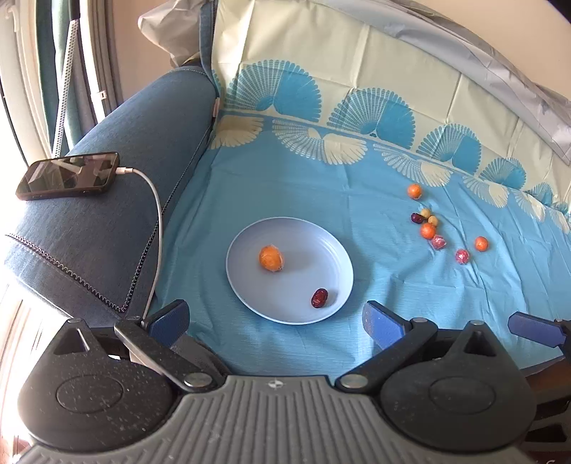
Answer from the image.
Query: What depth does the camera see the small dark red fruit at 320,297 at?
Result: Approx. 37.7 cm
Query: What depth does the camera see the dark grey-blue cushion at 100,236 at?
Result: Approx. 26.2 cm
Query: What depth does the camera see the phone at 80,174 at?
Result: Approx. 26.8 cm
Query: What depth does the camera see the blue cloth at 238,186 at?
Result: Approx. 53.3 cm
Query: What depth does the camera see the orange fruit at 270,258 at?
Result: Approx. 40.0 cm
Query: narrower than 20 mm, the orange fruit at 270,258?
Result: No
